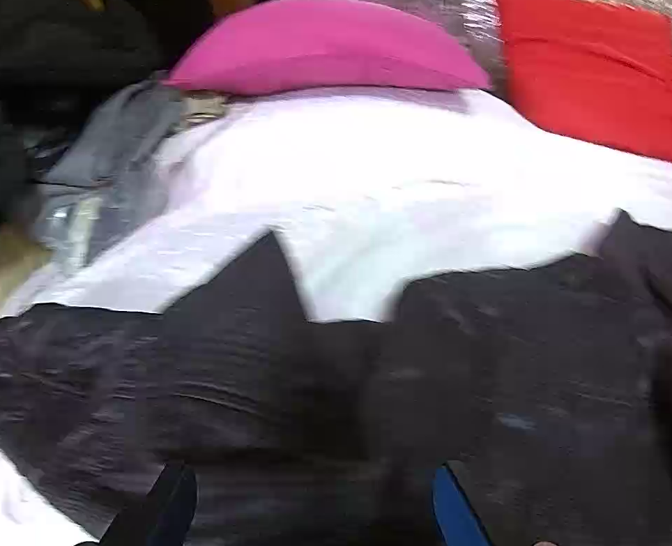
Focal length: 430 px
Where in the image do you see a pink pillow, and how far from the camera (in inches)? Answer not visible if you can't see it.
(328, 44), 18.8 in
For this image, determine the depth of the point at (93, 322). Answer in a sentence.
Looking through the camera, the point at (93, 322) is about 12.0 in away.
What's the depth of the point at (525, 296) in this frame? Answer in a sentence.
The distance between the lens and the point at (525, 296) is 10.9 in.
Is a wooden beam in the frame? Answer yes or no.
no
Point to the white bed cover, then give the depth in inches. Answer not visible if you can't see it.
(419, 191), 17.8 in
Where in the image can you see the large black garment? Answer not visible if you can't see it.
(285, 380)
